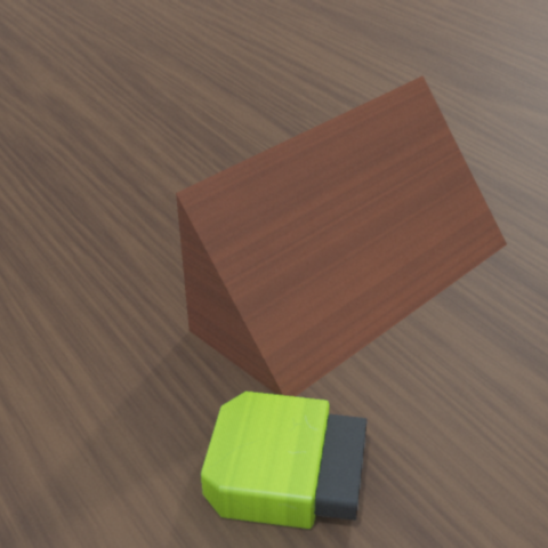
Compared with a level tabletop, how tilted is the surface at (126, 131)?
0°.
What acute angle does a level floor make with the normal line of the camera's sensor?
37°.
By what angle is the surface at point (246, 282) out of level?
49°.
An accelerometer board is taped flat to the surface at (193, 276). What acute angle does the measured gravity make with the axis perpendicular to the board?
90°.
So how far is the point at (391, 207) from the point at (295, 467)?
11 cm.
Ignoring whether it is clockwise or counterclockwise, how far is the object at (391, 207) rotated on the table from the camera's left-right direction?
44°.
